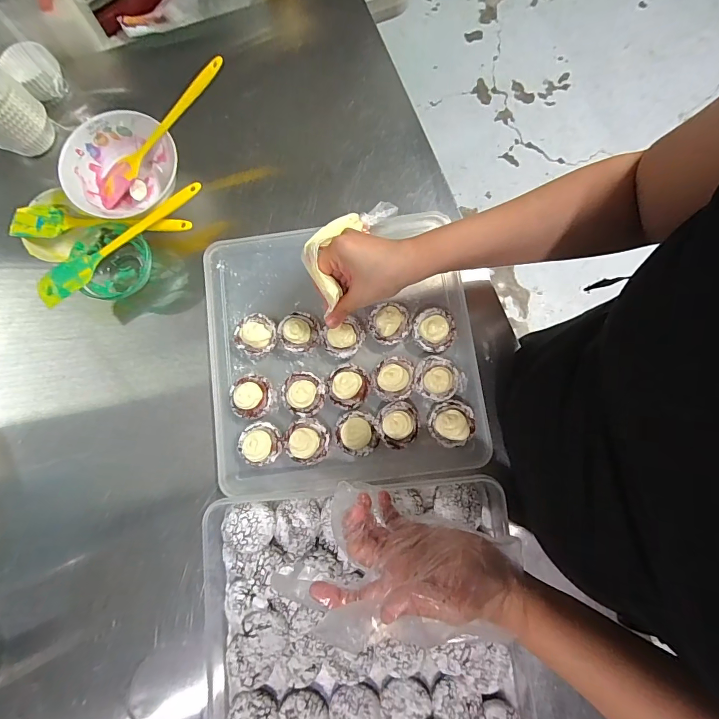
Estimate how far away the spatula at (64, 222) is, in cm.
45.0
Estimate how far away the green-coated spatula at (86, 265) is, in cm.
43.2
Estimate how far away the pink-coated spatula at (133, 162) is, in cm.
43.7
